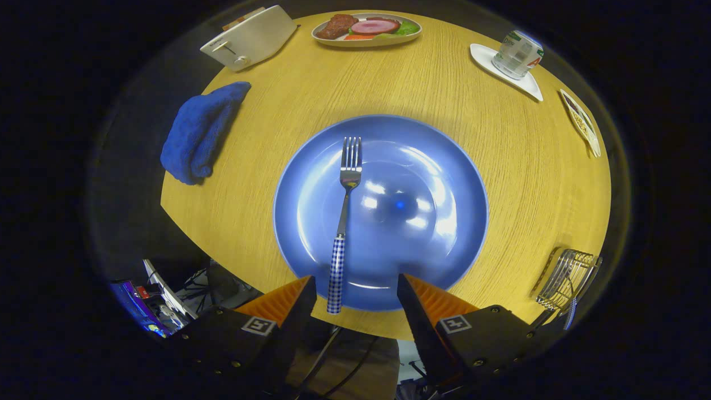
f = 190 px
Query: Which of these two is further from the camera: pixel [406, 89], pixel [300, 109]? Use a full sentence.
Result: Given pixel [406, 89] and pixel [300, 109], the farther one from the lens is pixel [300, 109].
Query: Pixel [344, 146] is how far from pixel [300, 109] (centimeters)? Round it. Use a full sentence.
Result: The straight-line distance between pixel [300, 109] and pixel [344, 146] is 11 cm.
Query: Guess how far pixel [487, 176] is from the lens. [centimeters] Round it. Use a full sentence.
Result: Looking through the camera, pixel [487, 176] is about 17 cm away.
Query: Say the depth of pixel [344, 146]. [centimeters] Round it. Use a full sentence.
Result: The distance from the camera to pixel [344, 146] is 19 cm.
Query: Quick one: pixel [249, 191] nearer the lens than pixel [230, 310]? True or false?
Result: False
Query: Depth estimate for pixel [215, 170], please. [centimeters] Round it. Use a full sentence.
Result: Pixel [215, 170] appears at a camera distance of 26 cm.
